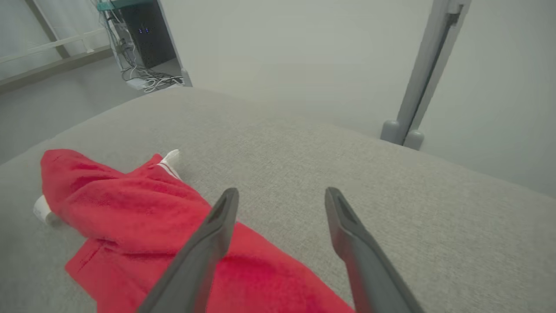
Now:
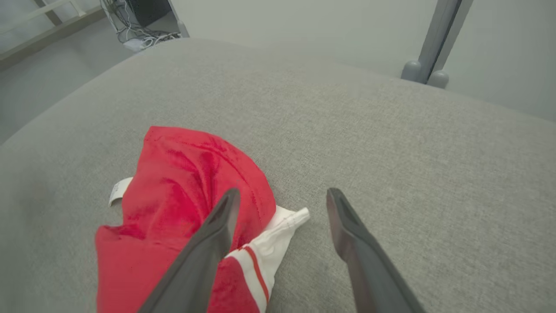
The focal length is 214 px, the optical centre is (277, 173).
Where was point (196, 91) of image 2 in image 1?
[192, 139]
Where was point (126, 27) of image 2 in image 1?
[131, 67]
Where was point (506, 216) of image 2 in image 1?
[475, 278]
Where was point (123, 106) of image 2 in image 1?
[120, 148]
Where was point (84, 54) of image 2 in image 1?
[86, 87]
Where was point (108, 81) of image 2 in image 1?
[108, 122]
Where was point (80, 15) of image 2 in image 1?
[88, 52]
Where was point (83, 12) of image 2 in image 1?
[92, 49]
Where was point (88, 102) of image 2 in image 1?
[85, 140]
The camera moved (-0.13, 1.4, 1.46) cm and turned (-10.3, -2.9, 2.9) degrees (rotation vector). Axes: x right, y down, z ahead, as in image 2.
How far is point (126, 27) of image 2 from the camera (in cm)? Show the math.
In image 1: (131, 67)
Lens distortion: too large to triangulate
Depth by eye ≈ 169.1 cm
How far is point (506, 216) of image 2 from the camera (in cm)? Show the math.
In image 1: (475, 278)
Lens distortion: too large to triangulate
Depth by eye ≈ 15.0 cm
